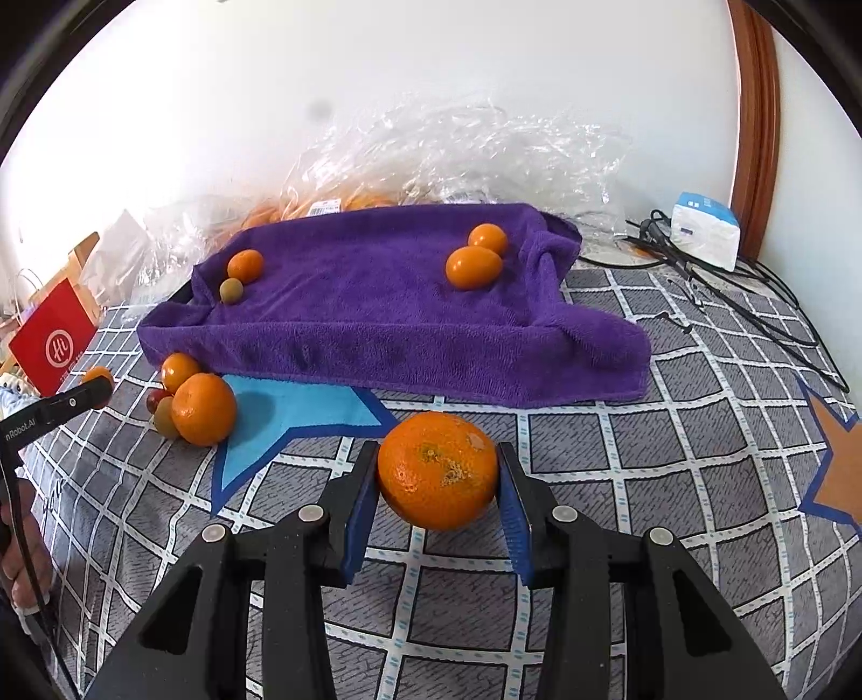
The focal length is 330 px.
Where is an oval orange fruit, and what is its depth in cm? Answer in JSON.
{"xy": [435, 460], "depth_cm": 9.3}
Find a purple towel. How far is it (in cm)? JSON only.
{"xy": [354, 302], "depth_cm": 23.9}
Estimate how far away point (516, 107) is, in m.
0.34
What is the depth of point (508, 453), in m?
0.10
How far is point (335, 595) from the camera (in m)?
0.10
